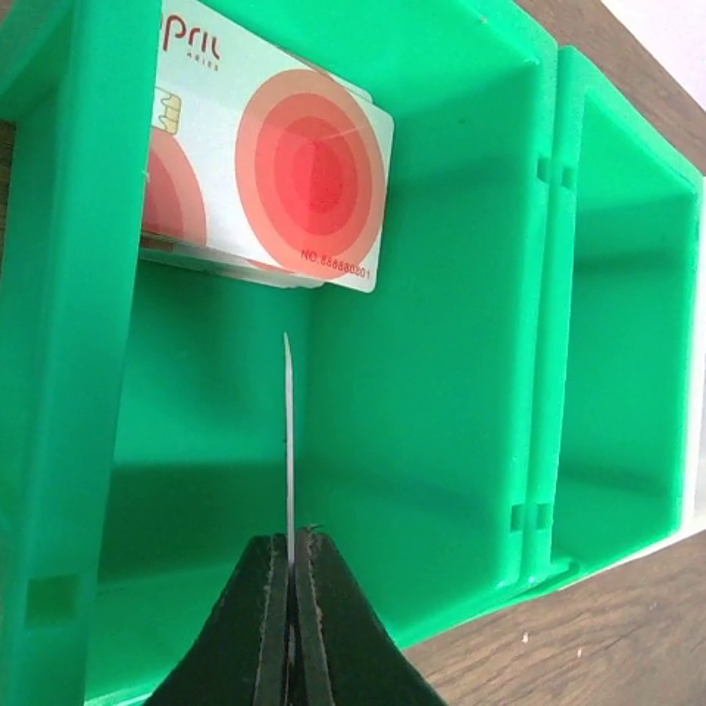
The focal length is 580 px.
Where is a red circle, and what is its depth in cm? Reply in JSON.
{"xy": [303, 124], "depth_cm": 14.9}
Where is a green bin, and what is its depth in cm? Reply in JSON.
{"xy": [159, 371], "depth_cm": 16.4}
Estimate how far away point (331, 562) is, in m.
0.079
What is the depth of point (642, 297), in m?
0.231
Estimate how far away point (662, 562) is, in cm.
44.1
